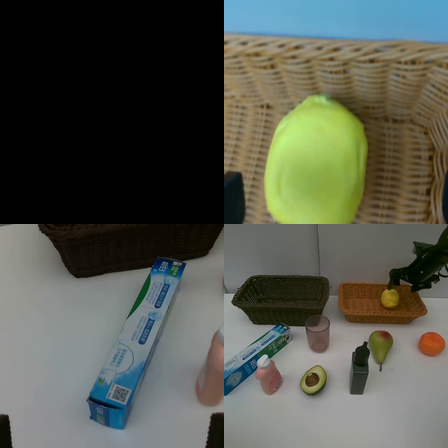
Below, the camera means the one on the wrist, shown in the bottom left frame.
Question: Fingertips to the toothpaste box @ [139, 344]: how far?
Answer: 231 mm.

